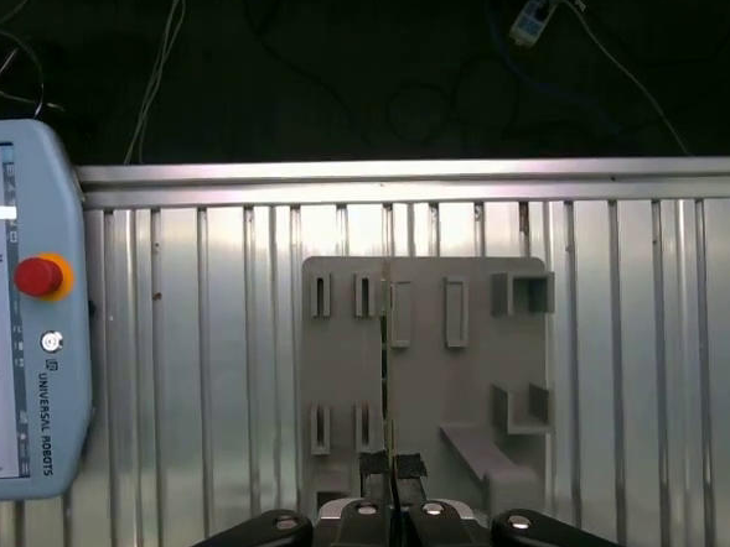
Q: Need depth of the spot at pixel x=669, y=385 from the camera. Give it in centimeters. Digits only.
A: 42.9
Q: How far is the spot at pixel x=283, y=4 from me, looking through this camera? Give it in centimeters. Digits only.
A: 127.8
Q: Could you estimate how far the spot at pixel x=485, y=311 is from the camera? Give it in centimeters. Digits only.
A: 41.8
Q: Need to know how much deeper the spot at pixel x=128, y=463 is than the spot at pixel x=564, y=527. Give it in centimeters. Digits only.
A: 30.5
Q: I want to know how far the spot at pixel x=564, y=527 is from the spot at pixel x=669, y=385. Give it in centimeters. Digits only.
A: 40.0
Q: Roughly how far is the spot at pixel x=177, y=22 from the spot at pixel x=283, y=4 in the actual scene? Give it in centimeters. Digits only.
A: 27.7
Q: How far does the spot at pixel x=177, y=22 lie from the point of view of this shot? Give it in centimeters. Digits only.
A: 127.1
